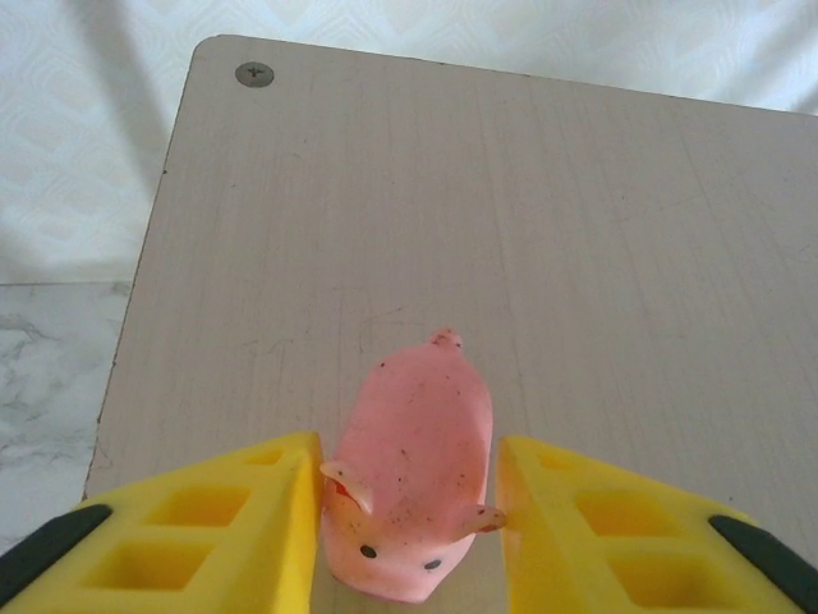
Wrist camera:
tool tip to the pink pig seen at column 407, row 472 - 1.2 centimeters
